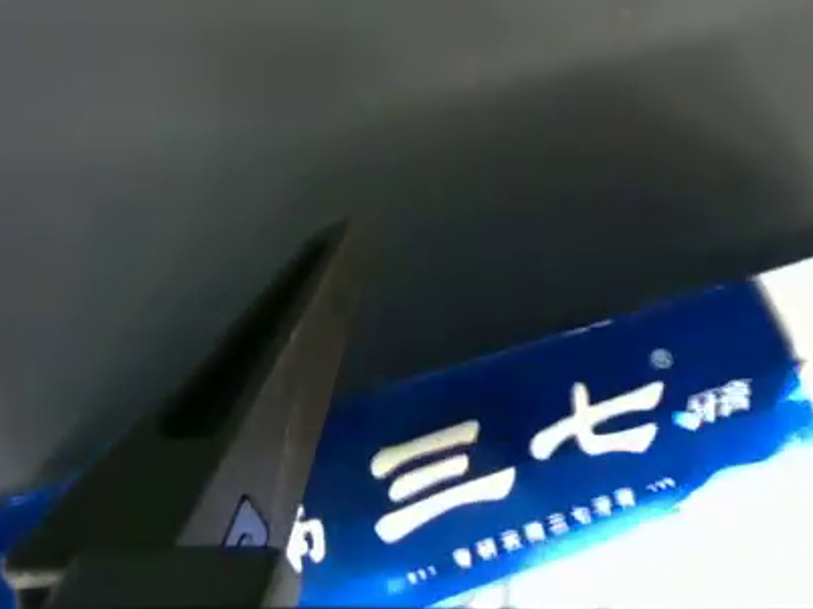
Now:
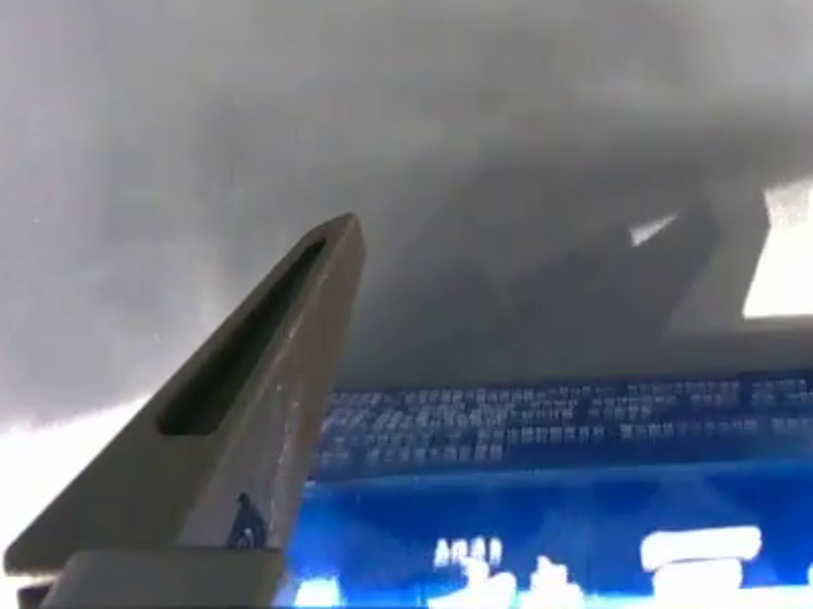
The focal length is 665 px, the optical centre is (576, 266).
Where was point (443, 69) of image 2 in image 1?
[227, 257]
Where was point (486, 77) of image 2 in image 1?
[269, 262]
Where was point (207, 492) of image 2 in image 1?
on the gripper
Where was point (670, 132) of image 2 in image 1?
[449, 298]
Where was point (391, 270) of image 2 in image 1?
hidden
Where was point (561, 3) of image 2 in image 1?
[339, 190]
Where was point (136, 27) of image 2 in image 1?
out of view
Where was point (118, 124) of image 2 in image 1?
out of view
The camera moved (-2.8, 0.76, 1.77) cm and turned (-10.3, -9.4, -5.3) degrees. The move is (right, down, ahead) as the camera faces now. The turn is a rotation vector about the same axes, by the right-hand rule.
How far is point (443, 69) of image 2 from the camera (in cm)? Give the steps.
In image 1: (227, 257)
Lens distortion: small
Corrected for the turn = (227, 257) rotated by (10.3, 9.4, 5.3) degrees = (358, 114)
Disparity in x = 358 - 443 = -85 px
Pixels from centre = 358 - 576 = -218 px
Depth = (focal length × move right - pixels from centre × move ahead) / disparity = (665 × (-2.8) - (-218) × 1.77) / (-85) = (-1862 - (-385.86)) / (-85) = -1476.14 / (-85) = 17.4 cm
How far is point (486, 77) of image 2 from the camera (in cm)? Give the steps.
In image 1: (269, 262)
Lens distortion: small
Corrected for the turn = (269, 262) rotated by (10.3, 9.4, 5.3) degrees = (395, 122)
Disparity in x = 395 - 486 = -91 px
Pixels from centre = 395 - 576 = -181 px
Depth = (focal length × move right - pixels from centre × move ahead) / disparity = (665 × (-2.8) - (-181) × 1.77) / (-91) = (-1862 - (-320.37)) / (-91) = -1541.63 / (-91) = 16.9 cm
